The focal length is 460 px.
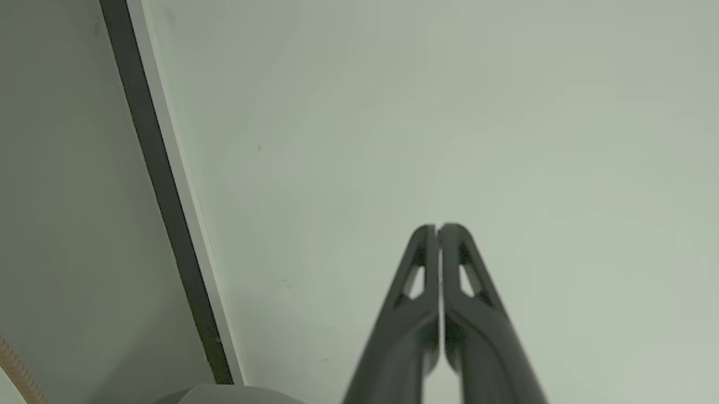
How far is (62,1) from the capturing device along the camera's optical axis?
0.643 metres

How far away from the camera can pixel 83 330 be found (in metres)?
0.695

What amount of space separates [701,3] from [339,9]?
509 millimetres

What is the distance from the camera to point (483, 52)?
643 mm

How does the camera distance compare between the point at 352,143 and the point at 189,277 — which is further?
the point at 189,277

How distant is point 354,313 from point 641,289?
0.552m

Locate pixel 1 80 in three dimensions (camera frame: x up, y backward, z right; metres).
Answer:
(0.139, -0.565, -0.406)

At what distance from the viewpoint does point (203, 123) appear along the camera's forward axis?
77.4 cm

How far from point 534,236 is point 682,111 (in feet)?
1.006

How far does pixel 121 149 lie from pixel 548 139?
0.674 metres

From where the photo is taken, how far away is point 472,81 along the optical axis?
66.5 centimetres

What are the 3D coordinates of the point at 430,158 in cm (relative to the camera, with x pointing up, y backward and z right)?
(7.2, -73.3, 11.8)

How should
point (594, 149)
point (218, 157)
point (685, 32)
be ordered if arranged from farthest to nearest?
1. point (218, 157)
2. point (594, 149)
3. point (685, 32)

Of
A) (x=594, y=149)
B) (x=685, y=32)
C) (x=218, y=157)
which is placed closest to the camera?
(x=685, y=32)

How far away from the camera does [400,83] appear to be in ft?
2.248

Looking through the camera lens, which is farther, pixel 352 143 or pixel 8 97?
pixel 352 143

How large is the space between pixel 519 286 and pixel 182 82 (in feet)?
2.205

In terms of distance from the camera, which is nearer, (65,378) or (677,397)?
(65,378)

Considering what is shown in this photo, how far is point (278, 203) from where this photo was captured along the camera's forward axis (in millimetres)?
820

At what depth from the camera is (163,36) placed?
2.357 ft

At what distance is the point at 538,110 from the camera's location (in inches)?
26.23

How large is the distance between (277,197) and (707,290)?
31.77 inches

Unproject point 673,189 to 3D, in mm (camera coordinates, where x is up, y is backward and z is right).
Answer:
(20, -679, 520)
